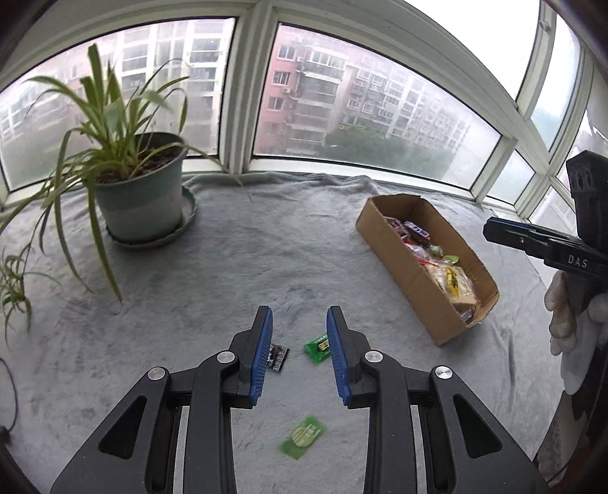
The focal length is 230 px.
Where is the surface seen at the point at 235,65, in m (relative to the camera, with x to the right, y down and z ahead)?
(-0.102, -0.295, 0.272)

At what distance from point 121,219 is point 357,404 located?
300 mm

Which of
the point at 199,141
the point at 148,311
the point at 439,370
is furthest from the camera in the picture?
the point at 199,141

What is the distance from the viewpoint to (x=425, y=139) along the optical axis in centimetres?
52.5

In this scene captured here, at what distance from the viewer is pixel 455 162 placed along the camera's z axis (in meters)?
0.619

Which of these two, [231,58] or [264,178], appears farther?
[264,178]

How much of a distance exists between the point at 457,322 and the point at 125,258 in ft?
1.469

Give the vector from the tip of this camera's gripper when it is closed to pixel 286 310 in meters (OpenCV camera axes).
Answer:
(-0.016, 0.033, 0.140)

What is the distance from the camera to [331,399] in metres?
0.207

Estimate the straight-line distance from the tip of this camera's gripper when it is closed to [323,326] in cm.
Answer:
14.8

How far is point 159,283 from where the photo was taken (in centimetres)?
25.0

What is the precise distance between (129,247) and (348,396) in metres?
0.317

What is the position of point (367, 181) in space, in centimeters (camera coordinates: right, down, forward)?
(15.8, -16.5, 51.1)

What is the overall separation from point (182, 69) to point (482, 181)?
1.011 metres

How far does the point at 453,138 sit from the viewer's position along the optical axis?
537 millimetres

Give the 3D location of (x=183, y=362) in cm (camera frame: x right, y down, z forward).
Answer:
(-11.9, 11.2, 19.8)

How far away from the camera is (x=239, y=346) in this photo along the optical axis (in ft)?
0.286

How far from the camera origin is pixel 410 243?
407 mm

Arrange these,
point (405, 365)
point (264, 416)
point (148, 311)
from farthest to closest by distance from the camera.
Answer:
point (405, 365), point (148, 311), point (264, 416)

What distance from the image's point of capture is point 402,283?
1.070 feet

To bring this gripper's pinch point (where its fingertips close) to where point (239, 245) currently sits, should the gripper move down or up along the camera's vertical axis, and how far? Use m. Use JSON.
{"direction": "up", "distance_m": 0.045}

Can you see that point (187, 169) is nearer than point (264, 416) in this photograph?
No

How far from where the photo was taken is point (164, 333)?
0.212 meters

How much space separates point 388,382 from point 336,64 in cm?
49.1

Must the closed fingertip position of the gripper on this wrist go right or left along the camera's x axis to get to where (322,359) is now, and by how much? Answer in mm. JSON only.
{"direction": "right", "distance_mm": 25}

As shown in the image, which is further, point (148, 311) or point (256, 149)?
point (256, 149)

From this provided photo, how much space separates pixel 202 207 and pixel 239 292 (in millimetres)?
171
